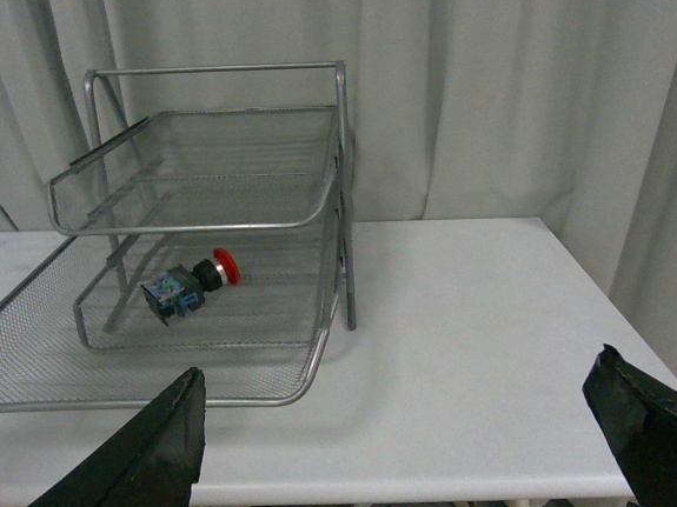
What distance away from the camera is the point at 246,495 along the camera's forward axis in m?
0.356

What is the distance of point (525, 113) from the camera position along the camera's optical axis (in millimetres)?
651

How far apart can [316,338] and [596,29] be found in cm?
55.6

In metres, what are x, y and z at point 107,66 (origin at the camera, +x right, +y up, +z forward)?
(-0.308, 0.250, 0.627)

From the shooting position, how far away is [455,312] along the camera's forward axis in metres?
0.551

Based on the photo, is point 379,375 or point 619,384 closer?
point 619,384

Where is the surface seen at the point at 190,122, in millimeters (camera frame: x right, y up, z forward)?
(-206, 181, 654)

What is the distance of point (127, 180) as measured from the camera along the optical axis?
57.2cm

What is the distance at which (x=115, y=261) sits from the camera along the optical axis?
0.530m

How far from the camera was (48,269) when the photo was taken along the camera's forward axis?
0.425 metres

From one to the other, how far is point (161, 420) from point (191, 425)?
0.011 m

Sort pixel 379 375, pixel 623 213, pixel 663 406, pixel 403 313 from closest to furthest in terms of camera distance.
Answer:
pixel 663 406, pixel 379 375, pixel 403 313, pixel 623 213

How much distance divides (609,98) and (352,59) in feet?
1.128

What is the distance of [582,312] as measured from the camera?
544 millimetres

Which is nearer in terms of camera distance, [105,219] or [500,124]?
[105,219]

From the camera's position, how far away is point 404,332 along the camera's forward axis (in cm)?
52.3

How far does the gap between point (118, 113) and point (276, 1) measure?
25.5 centimetres

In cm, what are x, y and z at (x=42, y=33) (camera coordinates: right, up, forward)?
(-38.6, 28.8, 61.5)

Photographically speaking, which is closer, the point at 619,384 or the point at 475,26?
the point at 619,384

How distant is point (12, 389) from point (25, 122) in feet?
1.511

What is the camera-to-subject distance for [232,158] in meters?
0.677

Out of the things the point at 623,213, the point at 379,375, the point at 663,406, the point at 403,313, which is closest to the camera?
the point at 663,406

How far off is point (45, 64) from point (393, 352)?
0.589 metres
